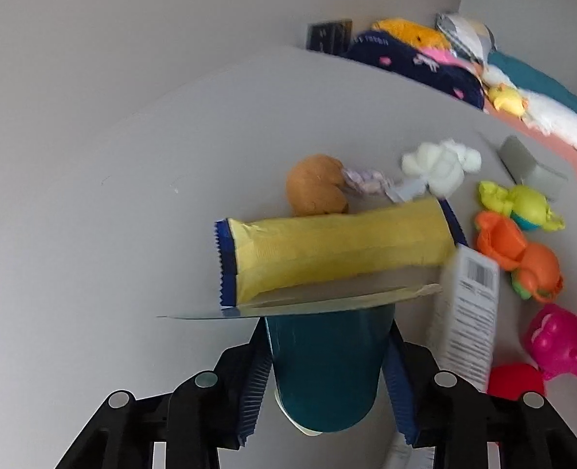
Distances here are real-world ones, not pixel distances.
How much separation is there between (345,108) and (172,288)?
0.241 m

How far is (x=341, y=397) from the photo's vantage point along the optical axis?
87mm

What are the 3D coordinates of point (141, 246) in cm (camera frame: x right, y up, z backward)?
(-9.1, -0.6, -17.0)

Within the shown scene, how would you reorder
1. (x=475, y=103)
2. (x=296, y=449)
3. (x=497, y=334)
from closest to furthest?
(x=296, y=449)
(x=497, y=334)
(x=475, y=103)

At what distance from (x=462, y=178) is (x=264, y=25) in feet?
1.152

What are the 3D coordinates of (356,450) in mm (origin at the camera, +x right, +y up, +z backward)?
(26, -92, -102)

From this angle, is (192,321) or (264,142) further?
(264,142)

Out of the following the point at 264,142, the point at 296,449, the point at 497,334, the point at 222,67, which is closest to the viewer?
the point at 296,449

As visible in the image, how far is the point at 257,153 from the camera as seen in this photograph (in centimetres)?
23.0

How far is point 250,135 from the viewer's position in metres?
0.248

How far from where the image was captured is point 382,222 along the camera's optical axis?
0.531ft

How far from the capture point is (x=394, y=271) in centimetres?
15.9

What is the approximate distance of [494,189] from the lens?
19.4cm

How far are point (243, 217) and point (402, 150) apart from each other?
0.153 metres

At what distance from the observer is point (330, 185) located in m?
0.172

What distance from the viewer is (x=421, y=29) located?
1.886 ft

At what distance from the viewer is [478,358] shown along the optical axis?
4.09 inches

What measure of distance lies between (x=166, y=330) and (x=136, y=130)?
21.4 centimetres

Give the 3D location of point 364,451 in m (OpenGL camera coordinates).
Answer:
(0.030, -0.093, -0.101)

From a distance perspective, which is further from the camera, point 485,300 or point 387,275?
point 387,275

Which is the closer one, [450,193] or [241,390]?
[241,390]

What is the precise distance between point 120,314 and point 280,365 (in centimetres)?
10.2

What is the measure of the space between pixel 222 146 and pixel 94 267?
0.447ft
